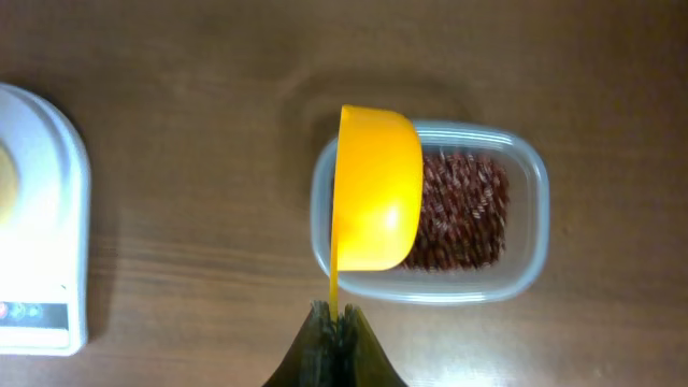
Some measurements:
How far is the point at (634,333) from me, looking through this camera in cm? Estimated at 31.0 centimeters.
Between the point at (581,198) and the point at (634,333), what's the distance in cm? 13.0 centimeters or so.
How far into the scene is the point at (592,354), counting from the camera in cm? The point at (592,354) sits about 30.9 centimeters away.
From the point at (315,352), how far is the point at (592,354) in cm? Somewhere around 35.3 centimeters.
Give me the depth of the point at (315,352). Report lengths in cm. It's roughly 6.6 centimeters from the lens.
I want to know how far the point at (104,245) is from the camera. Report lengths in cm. Maybe 30.6 centimeters.
